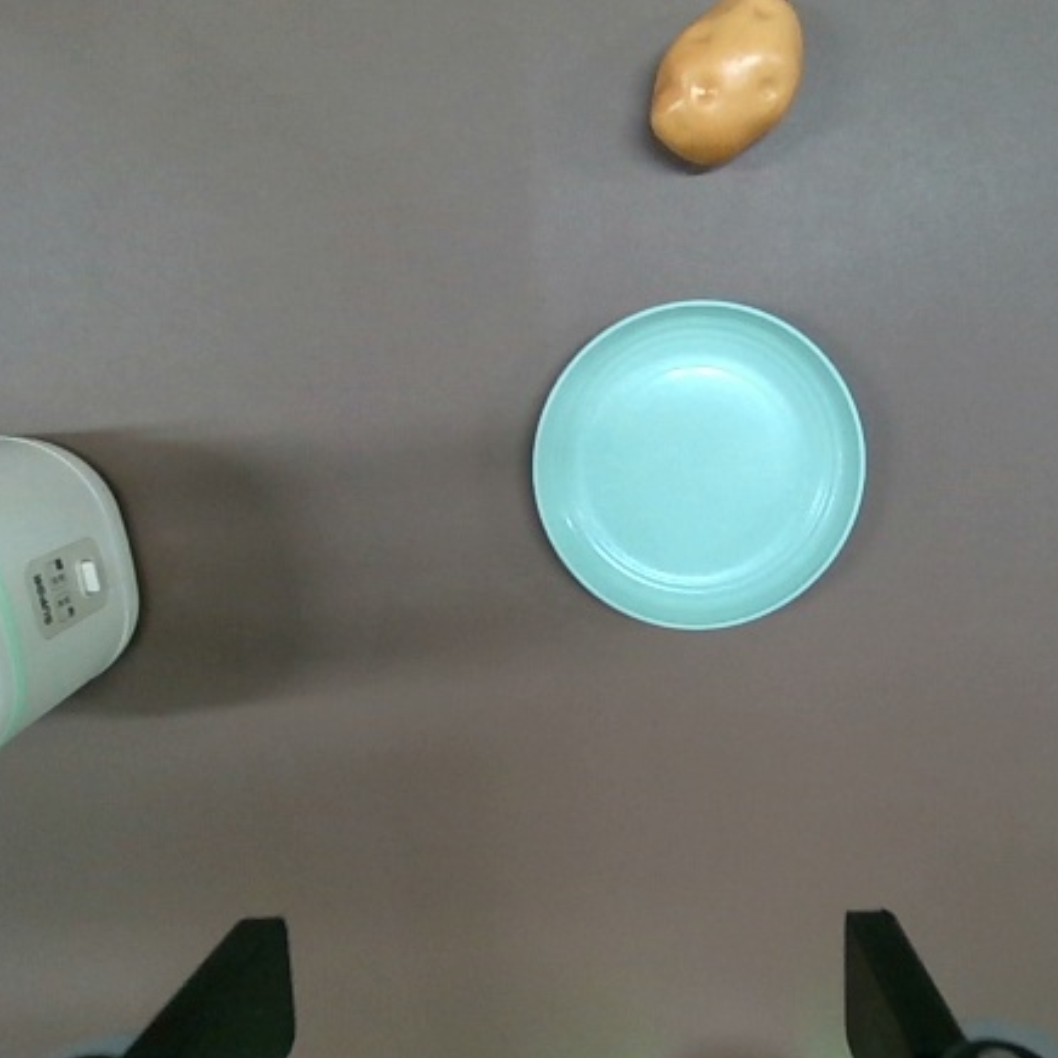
### To get the potato more centred, should the arm rotate the camera a bit left? Answer in JSON.
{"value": "no"}

### To move the potato closer to the middle of the picture, which way would it have to go, right or left? Answer in JSON.
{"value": "left"}

